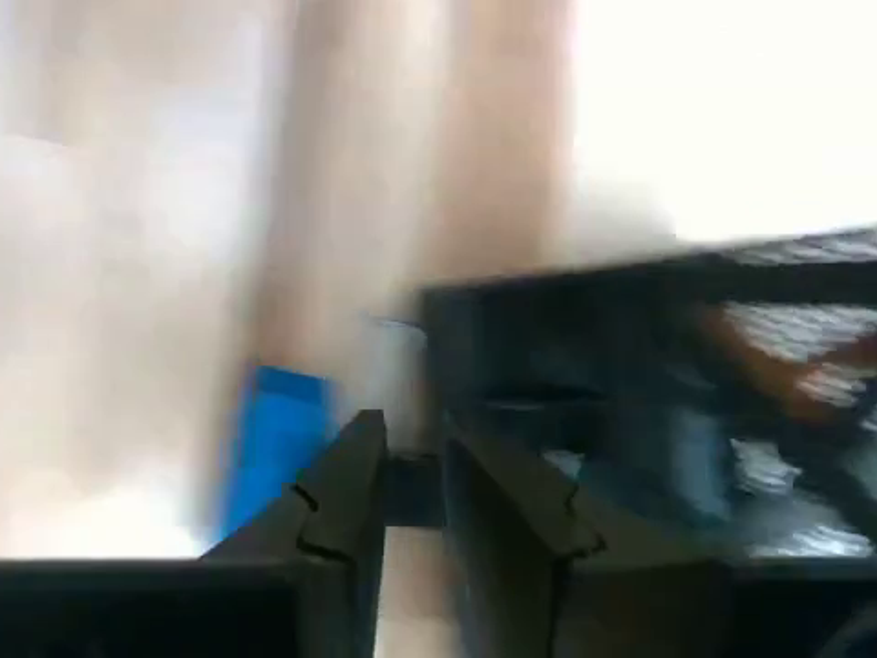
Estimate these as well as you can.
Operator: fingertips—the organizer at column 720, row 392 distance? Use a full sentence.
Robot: The distance separating the organizer at column 720, row 392 from the fingertips is 9.2 centimetres.
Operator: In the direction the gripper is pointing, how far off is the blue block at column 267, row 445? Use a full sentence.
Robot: Along where the gripper points, the separation between its tips and the blue block at column 267, row 445 is 3.5 centimetres.
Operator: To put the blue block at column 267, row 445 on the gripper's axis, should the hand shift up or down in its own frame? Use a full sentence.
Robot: In the end effector's frame, pointing straight at the blue block at column 267, row 445 requires the gripper to move down.
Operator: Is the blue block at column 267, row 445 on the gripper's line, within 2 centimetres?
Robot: No.
